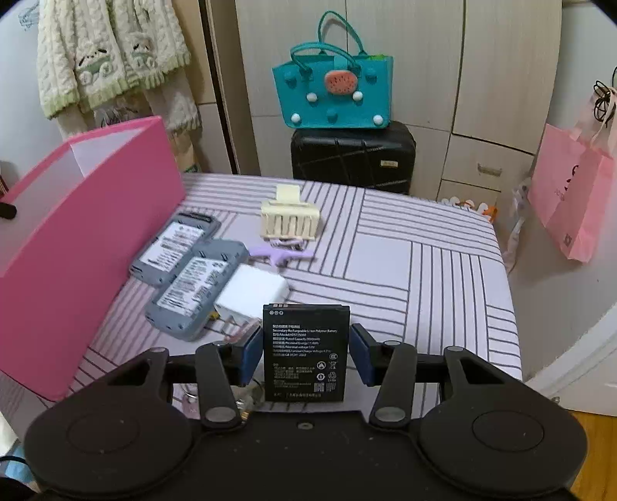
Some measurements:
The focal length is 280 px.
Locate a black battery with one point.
(306, 353)

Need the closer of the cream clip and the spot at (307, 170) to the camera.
cream clip

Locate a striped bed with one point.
(385, 246)

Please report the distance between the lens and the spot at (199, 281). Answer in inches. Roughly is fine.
9

